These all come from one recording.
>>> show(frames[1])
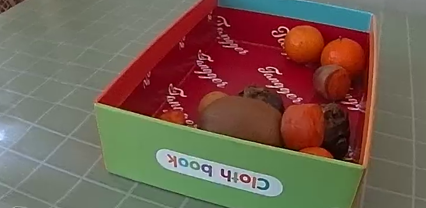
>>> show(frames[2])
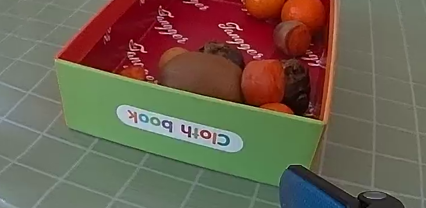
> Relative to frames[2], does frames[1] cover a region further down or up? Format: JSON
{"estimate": "up"}
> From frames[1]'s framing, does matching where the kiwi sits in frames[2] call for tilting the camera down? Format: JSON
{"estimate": "yes"}
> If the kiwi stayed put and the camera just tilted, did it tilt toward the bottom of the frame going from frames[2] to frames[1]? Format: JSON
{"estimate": "no"}
